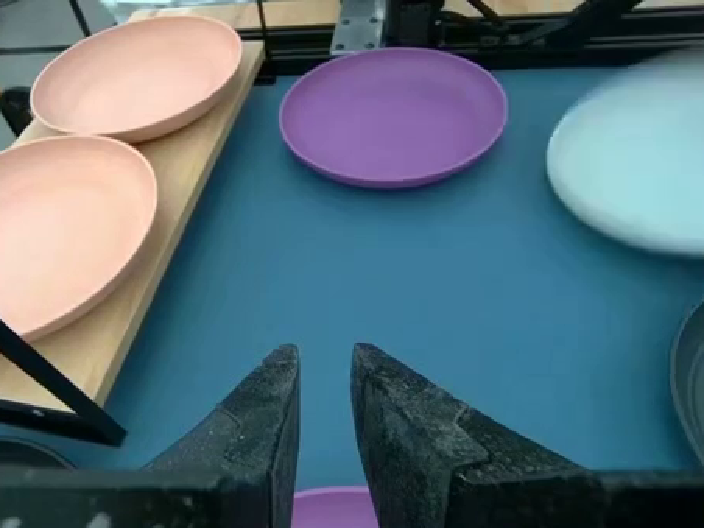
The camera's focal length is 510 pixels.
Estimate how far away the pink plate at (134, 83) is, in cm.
45.3
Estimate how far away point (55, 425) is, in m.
0.317
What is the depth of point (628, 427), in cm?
27.8
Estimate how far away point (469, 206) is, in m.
0.394
